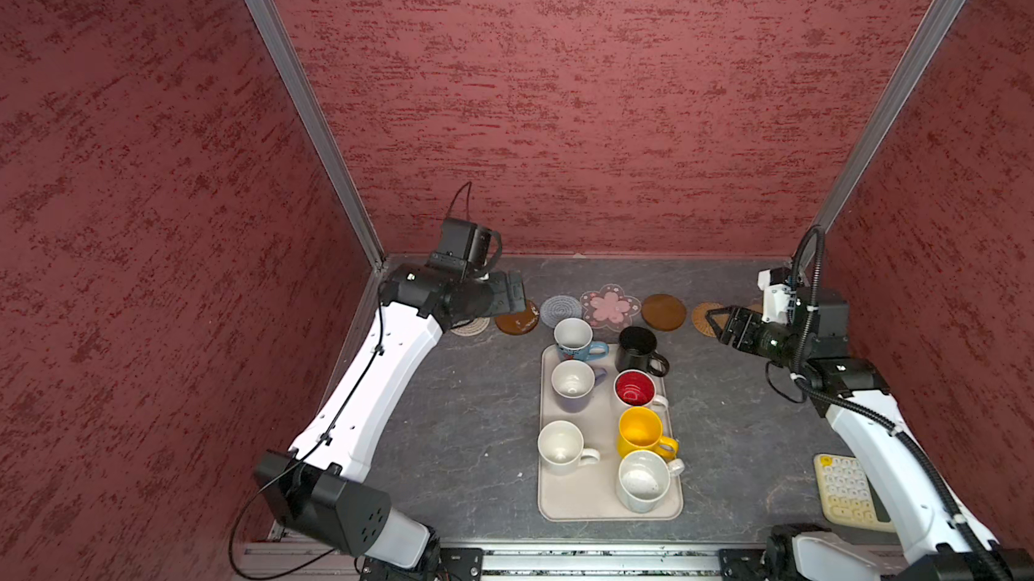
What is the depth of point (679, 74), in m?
0.874
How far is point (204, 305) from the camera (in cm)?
68.4
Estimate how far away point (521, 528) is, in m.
0.809
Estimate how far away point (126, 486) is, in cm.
56.9
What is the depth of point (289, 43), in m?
0.842
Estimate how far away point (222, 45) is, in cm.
72.3
